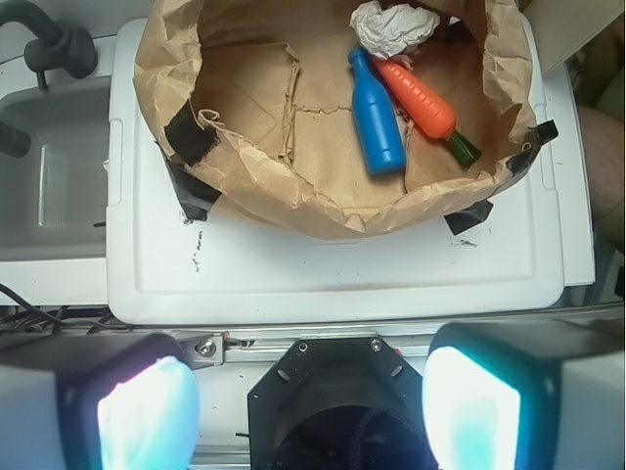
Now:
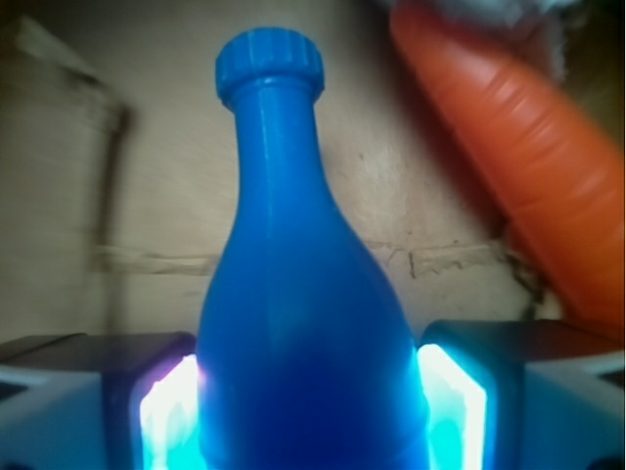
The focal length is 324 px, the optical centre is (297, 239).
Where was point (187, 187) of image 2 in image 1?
[314, 90]
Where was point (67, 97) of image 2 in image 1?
[284, 62]
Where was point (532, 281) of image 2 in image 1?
[407, 119]
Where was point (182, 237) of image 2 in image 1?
[312, 103]
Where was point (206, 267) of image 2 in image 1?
[318, 111]
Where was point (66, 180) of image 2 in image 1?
[282, 85]
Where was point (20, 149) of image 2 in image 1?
[268, 75]
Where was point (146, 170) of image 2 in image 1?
[303, 85]
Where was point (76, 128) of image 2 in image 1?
[286, 71]
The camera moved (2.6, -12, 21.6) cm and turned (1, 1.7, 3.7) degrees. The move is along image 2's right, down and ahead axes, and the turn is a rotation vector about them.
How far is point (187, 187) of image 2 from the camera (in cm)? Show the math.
Same point in image 1: (314, 90)
Lens distortion: small
With the camera's turn undone = (314, 90) rotated by (-1, -1.7, -3.7) degrees = (295, 96)
Disparity in x = 295 - 187 = 108 px
Pixels from centre = 295 - 297 = -2 px
Depth = (focal length * move right - pixels from centre * move ahead) / disparity = (324 * 2.6 - (-2) * 21.6) / 108 = (842.4 - (-43.2)) / 108 = 885.6 / 108 = 8.2 cm
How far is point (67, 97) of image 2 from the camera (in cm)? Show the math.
Same point in image 1: (284, 62)
Lens distortion: too large to triangulate
Estimated depth ~ 7.4 cm
